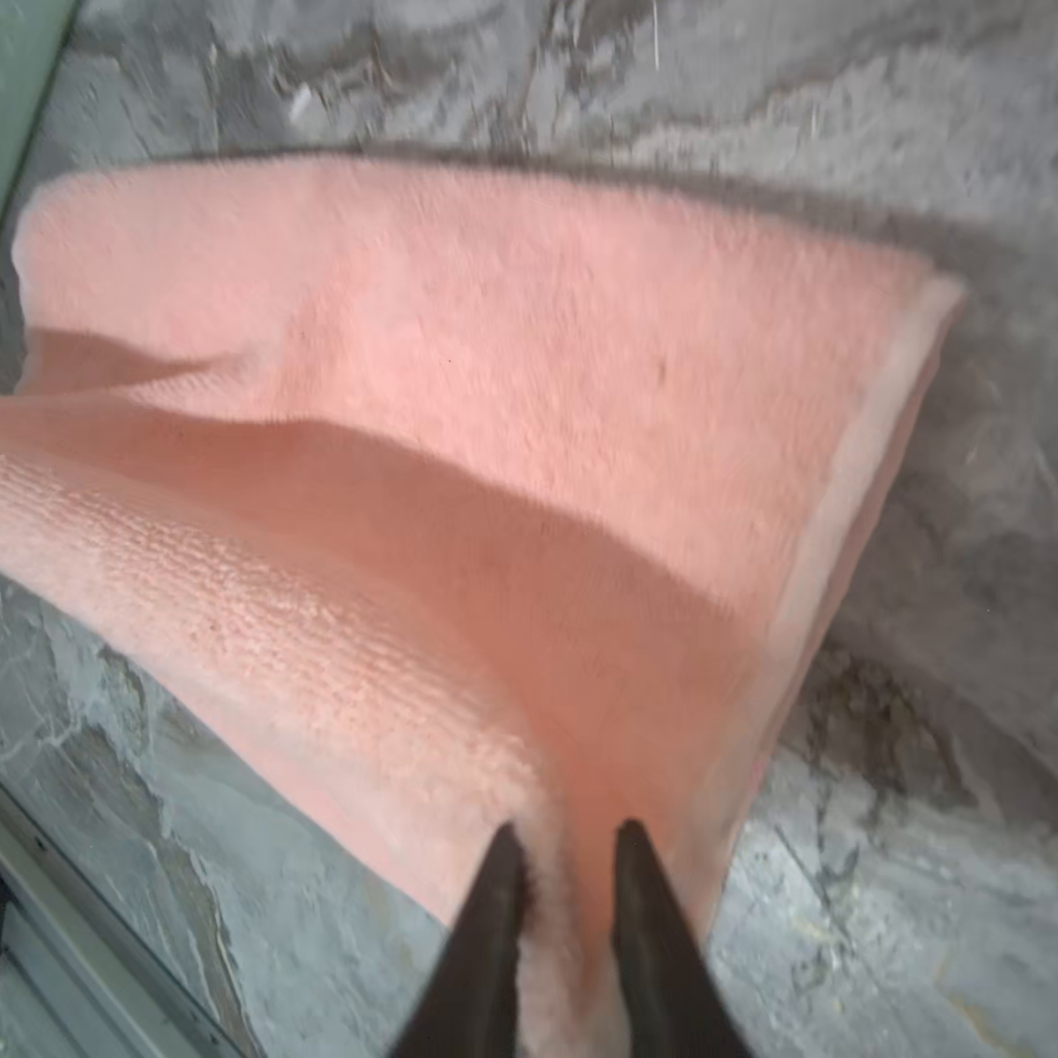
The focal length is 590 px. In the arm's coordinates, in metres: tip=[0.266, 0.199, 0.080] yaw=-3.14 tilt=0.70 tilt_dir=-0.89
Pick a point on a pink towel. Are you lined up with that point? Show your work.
Pink towel: pixel (445, 453)
Where the gripper would land if lowered vertically: (676, 744)
Error right in the image ≈ -0.055 m
Error up in the image ≈ 0.071 m
Image right, in the arm's axes = (cos(yaw), sin(yaw)) = (cos(-3.14), sin(-3.14)) = (-1.000, -0.002)
Image up, in the arm's axes = (-sin(yaw), cos(yaw)) = (0.002, -1.000)
Move = error right × image right + error up × image up = -0.055 × (-1.000, -0.002) + 0.071 × (0.002, -1.000) = (0.055, -0.071) m
Target = tip + move = (0.266, 0.199) + (0.055, -0.071) = (0.321, 0.128) m
Length of the move = √(0.055² + (-0.071)²) = 0.090 m
Lined up (within 0.02 m)? 0.090 ≥ 0.02, so no
